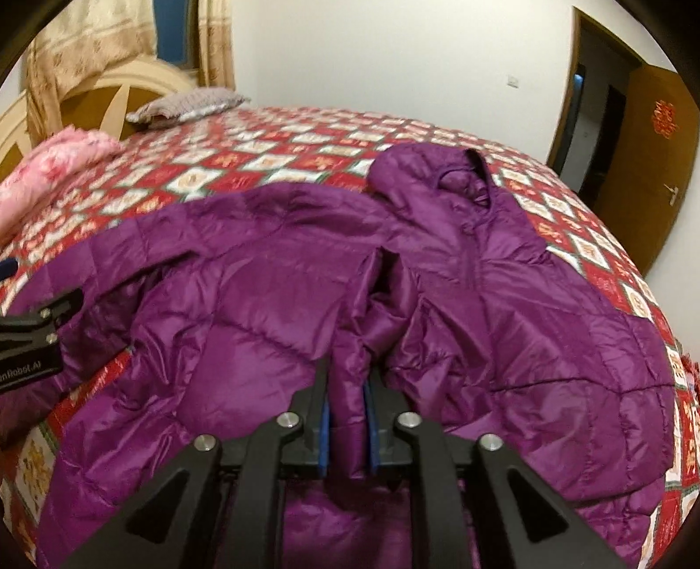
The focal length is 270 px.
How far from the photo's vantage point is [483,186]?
34.3 centimetres

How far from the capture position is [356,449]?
3.06 inches

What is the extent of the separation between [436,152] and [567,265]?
0.248m

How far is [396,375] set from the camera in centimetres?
11.0

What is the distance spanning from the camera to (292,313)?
147mm

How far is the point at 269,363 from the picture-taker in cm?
12.3

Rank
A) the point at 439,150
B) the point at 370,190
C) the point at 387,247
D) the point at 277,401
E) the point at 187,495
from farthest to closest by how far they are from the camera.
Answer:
the point at 439,150
the point at 370,190
the point at 387,247
the point at 277,401
the point at 187,495

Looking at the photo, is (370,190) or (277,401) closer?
(277,401)

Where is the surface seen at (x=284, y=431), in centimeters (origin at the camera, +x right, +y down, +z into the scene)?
(-1.9, 4.1, 6.7)

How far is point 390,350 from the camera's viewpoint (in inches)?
4.34

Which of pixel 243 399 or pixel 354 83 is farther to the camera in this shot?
pixel 354 83

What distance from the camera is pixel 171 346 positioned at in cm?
12.5

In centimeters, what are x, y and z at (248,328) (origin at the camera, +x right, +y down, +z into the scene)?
(-5.5, 2.4, 13.8)

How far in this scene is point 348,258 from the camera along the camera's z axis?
0.205 metres

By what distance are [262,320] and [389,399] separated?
0.284ft

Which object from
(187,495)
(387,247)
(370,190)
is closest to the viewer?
(187,495)

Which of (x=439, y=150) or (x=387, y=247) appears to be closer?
(x=387, y=247)

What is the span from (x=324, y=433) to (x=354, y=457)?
17 mm

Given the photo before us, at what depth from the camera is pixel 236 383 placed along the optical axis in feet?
0.374

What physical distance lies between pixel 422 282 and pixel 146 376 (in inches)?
7.48

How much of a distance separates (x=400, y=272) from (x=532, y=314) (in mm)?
139

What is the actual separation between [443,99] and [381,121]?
115.2 centimetres

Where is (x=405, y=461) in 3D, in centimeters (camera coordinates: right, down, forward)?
(1.5, 4.7, 6.0)
